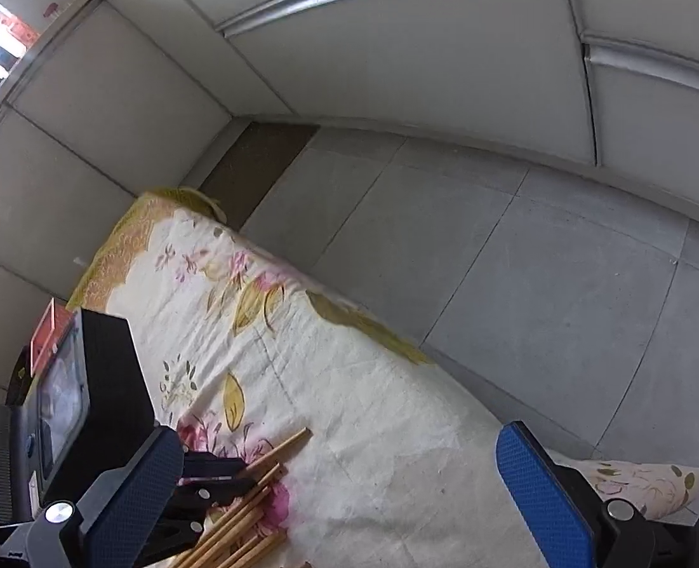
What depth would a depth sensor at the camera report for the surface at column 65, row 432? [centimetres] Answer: 11.5
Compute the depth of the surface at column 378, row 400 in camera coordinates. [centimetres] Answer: 22.4
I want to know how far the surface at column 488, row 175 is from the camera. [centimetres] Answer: 66.8
